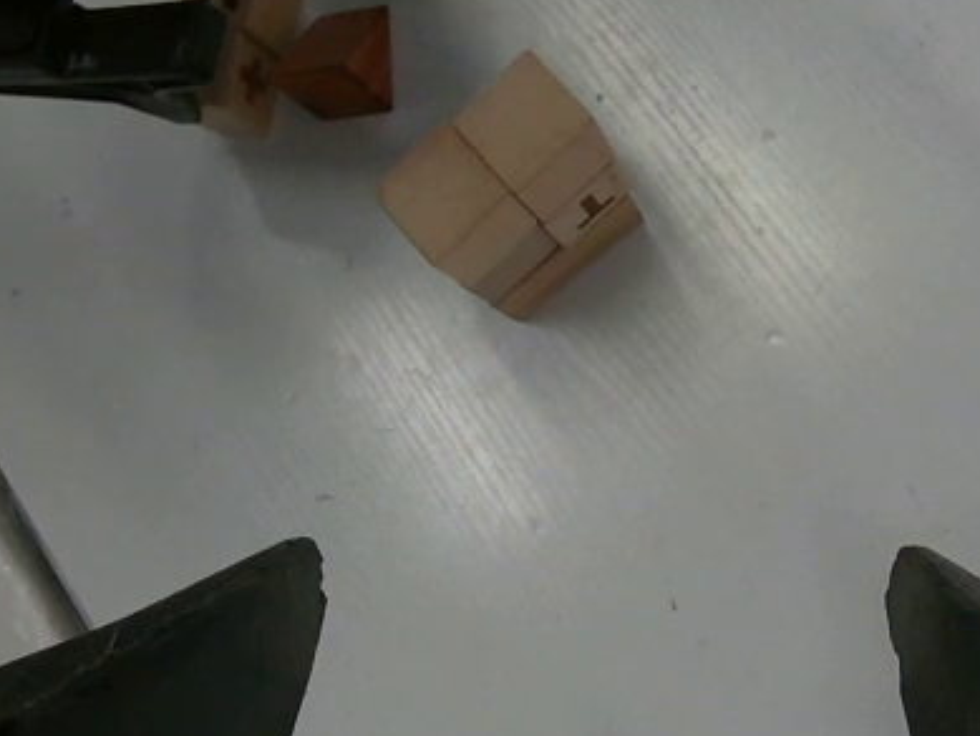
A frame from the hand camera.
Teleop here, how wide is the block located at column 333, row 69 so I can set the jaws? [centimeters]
4.1
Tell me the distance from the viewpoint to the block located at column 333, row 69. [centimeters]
33.8
